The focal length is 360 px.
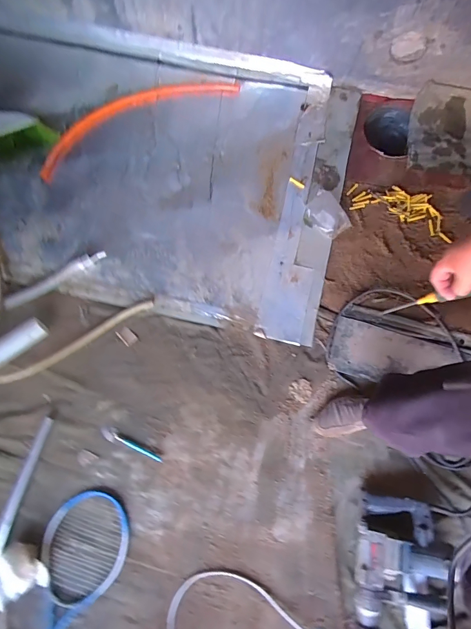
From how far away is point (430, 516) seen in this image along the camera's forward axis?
906 mm

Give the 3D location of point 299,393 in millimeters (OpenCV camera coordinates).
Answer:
(187, 230, 1050)

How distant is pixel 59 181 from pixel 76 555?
44.48 inches

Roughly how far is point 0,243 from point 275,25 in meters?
1.114

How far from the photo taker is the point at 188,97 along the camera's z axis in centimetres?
126.1

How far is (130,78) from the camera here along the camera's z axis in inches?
52.94

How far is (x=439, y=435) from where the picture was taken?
0.548m

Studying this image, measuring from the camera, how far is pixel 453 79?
1.128 metres

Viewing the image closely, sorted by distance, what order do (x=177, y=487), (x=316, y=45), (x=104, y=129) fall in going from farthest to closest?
1. (x=104, y=129)
2. (x=316, y=45)
3. (x=177, y=487)

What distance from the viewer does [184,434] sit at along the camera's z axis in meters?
1.027

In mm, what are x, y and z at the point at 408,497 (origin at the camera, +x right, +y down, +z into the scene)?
(451, 476, 938)

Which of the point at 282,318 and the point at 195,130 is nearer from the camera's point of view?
the point at 282,318

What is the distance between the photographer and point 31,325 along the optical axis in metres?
1.065

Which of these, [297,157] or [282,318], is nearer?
[282,318]

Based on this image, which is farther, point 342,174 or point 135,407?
point 342,174

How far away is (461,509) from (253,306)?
30.78 inches

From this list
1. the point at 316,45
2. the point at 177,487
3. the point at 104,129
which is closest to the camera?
the point at 177,487

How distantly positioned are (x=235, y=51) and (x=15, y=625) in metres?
1.802

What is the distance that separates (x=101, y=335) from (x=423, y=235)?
105.7 cm

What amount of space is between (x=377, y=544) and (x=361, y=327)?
0.565m

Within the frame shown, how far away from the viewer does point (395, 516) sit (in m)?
0.915

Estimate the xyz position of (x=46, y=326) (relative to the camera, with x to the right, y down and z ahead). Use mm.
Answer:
(-573, 36, 1093)

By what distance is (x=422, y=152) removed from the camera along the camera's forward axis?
3.966ft
